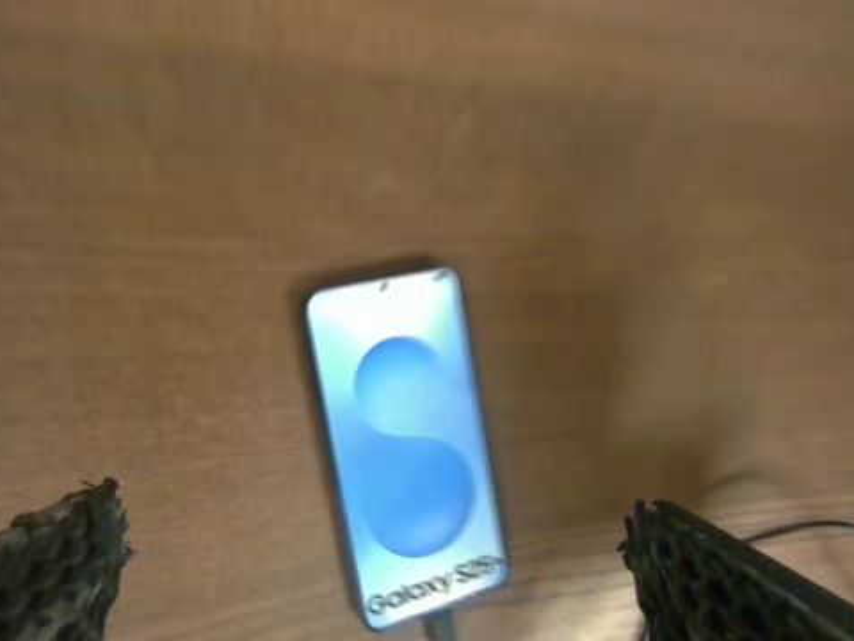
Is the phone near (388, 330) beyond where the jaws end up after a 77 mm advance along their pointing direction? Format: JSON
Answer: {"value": true}
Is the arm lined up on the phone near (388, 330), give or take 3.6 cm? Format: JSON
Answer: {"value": false}
